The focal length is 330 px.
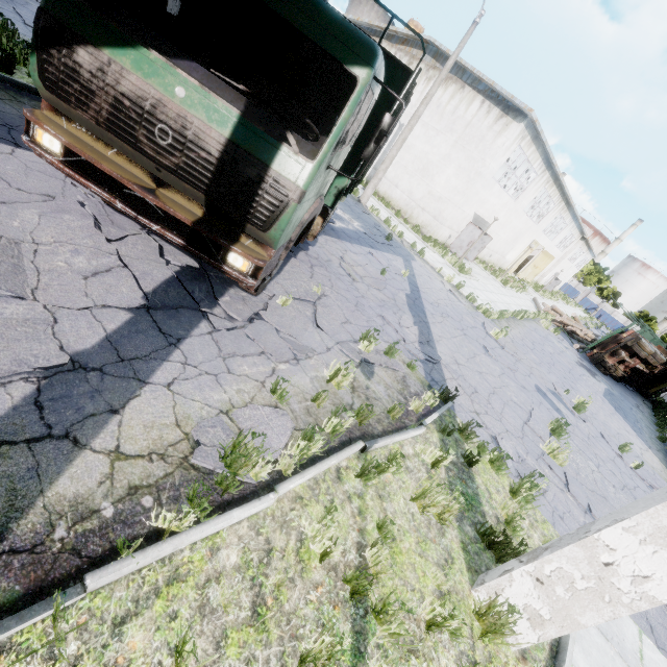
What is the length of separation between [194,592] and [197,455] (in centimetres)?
103

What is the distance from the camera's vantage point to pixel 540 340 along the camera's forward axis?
1753cm

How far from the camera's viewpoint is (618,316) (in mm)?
73250

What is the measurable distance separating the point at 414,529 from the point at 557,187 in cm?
3142

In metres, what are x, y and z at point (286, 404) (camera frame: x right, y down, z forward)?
(-0.61, 0.92, 4.29)

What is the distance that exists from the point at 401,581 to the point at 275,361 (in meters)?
2.97

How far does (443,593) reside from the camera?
3.54m

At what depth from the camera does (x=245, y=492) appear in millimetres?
3174

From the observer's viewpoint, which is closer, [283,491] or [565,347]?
[283,491]

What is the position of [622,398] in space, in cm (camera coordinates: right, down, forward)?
(1580, 356, 1822)

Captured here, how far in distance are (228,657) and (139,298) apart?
11.9 feet

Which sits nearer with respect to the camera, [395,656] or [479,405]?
[395,656]

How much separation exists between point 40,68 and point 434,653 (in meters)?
6.67

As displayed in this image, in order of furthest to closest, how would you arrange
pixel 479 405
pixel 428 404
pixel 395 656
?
pixel 479 405
pixel 428 404
pixel 395 656

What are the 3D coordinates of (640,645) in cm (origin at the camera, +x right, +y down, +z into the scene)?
(424, 431, 461)

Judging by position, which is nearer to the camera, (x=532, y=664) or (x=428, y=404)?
(x=532, y=664)

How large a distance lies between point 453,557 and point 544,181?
93.6 ft

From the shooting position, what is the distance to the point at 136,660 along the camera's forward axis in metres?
2.05

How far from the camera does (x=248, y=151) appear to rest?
334 cm

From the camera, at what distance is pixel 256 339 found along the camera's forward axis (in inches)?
192

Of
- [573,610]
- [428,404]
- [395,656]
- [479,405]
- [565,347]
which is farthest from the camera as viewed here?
[565,347]

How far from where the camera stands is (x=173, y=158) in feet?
11.2

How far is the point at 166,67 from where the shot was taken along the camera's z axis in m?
3.14
